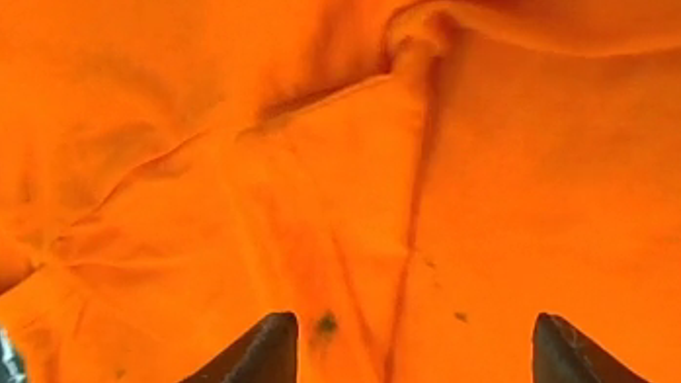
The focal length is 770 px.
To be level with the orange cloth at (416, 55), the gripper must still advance 9 centimetres.
